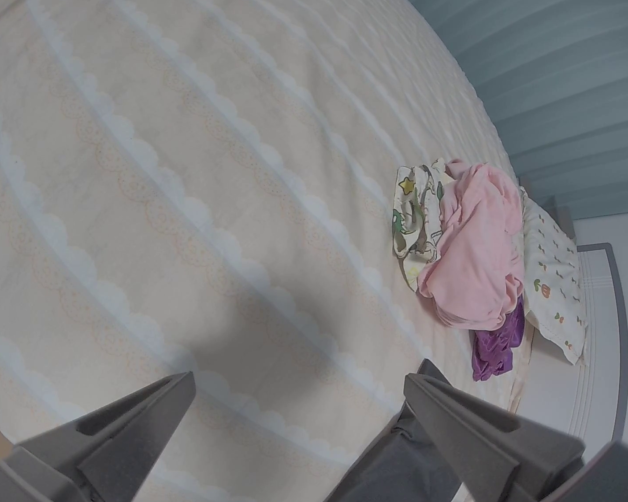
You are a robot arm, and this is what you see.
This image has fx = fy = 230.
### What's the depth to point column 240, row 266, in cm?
15.3 centimeters

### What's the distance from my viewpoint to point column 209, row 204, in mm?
147 millimeters

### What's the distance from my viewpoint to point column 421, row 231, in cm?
22.9 centimeters

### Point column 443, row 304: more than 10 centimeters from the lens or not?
yes

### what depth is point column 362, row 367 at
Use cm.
20.1 centimeters

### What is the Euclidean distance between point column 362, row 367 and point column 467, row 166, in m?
0.336 meters

